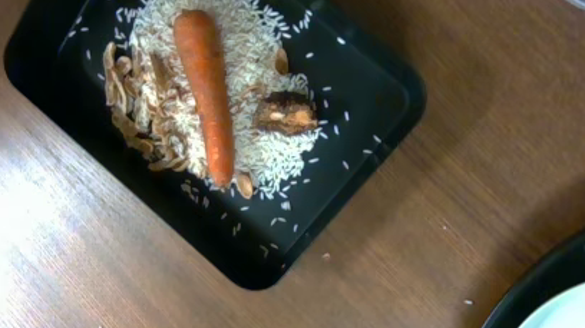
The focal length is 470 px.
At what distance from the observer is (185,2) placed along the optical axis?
35.2 cm

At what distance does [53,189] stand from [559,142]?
1.303 ft

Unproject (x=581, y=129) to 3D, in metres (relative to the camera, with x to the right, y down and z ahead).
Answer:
(0.186, -0.022, 0.304)

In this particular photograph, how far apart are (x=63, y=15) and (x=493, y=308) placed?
0.394 meters

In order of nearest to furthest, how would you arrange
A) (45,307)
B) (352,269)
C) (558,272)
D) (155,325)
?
(558,272)
(352,269)
(155,325)
(45,307)

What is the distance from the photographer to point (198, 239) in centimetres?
35.1

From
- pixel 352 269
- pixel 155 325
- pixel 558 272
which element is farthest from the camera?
pixel 155 325

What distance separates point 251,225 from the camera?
36.0 cm

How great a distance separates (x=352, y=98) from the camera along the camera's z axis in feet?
1.097

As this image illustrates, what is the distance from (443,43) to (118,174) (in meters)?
0.250

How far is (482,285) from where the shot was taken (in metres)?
0.326

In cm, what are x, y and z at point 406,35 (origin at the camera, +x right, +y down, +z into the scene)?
(7.7, -8.7, 32.5)

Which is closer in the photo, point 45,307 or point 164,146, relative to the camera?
point 164,146

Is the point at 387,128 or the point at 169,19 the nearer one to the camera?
the point at 387,128

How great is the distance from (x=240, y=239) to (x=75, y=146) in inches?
6.45

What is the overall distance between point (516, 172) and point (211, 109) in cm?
21.3

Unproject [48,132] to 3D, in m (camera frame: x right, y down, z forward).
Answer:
(-0.210, -0.027, 0.398)

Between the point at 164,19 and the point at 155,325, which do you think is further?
the point at 155,325

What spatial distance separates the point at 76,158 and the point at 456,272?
1.046ft

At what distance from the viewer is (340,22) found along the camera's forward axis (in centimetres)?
32.8

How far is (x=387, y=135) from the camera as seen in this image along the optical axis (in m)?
0.331

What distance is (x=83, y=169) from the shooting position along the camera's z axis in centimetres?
39.3

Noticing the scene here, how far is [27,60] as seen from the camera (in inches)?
14.52
